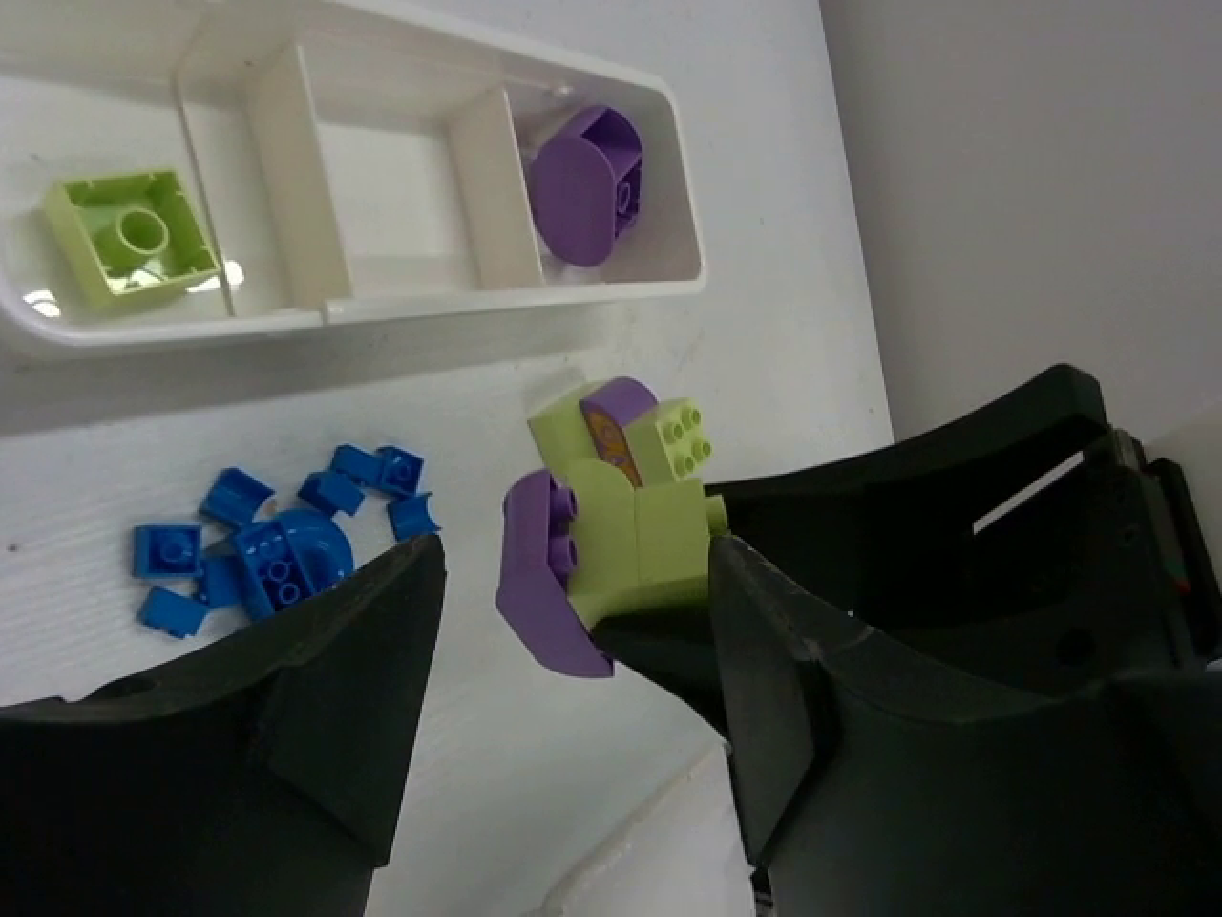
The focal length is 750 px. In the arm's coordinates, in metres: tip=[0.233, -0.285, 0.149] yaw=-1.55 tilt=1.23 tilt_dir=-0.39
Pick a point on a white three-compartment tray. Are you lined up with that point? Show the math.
White three-compartment tray: pixel (350, 144)
Spot straight below the gripper: (291, 564)
Gap right in the picture: about 0.017 m
Gap up in the picture: about 0.157 m
Picture right, in the arm's axes = (cos(yaw), sin(yaw)) = (cos(-1.55), sin(-1.55)) = (0.021, -1.000)
Picture up, in the arm's axes = (-sin(yaw), cos(yaw)) = (1.000, 0.021)
Move = gap right * picture right + gap up * picture up = 0.017 * (0.021, -1.000) + 0.157 * (1.000, 0.021) = (0.157, -0.014) m
New position = tip + move = (0.233, -0.285) + (0.157, -0.014) = (0.390, -0.299) m
Distance to move = sqrt(0.157^2 + (-0.014)^2) = 0.158 m
Lined up (within 0.02 m)? 0.158 >= 0.02, so no
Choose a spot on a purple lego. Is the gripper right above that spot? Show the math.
Purple lego: pixel (541, 507)
Spot straight below the gripper: (291, 564)
Gap right in the picture: about 0.023 m
Gap up in the picture: about 0.014 m
Picture right, in the arm's axes = (cos(yaw), sin(yaw)) = (cos(-1.55), sin(-1.55)) = (0.021, -1.000)
Picture up, in the arm's axes = (-sin(yaw), cos(yaw)) = (1.000, 0.021)
Move = gap right * picture right + gap up * picture up = 0.023 * (0.021, -1.000) + 0.014 * (1.000, 0.021) = (0.014, -0.023) m
New position = tip + move = (0.233, -0.285) + (0.014, -0.023) = (0.247, -0.308) m
Distance to move = sqrt(0.014^2 + (-0.023)^2) = 0.027 m
Lined up (within 0.02 m)? 0.027 >= 0.02, so no
